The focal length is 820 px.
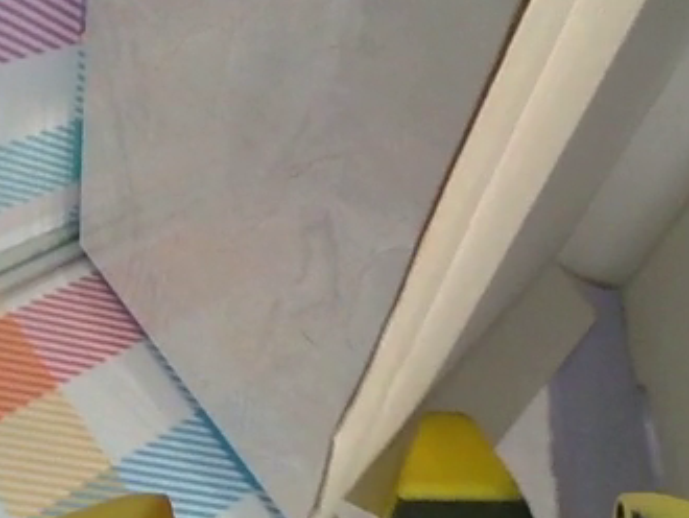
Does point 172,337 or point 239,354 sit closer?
point 239,354

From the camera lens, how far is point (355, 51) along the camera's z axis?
0.362 meters

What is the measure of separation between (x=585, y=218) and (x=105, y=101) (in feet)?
1.302

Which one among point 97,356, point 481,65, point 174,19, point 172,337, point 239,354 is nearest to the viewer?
point 481,65

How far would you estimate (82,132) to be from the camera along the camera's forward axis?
2.254 feet

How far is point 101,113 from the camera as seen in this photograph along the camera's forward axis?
1.964 feet

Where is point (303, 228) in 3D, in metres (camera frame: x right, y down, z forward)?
(-0.022, -0.017, 0.459)

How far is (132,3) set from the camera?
0.496m

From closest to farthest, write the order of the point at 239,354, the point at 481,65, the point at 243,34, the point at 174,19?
1. the point at 481,65
2. the point at 243,34
3. the point at 174,19
4. the point at 239,354

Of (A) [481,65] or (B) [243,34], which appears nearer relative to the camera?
(A) [481,65]

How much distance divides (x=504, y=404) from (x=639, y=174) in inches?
3.73

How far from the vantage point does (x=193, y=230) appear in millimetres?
567

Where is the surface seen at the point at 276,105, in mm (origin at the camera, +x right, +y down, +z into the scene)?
(-35, -80, 427)

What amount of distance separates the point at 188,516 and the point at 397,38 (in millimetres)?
510

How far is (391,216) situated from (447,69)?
0.297 feet

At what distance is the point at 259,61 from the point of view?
421 mm

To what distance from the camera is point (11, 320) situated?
76.0 cm

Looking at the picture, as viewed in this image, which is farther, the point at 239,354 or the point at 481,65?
the point at 239,354

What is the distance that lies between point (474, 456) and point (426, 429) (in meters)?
0.016

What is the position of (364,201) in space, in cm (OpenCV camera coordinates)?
(1.0, -2.9, 40.5)

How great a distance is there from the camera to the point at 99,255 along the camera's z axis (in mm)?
735

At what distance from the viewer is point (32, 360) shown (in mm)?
746

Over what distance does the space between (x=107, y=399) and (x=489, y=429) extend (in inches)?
22.23
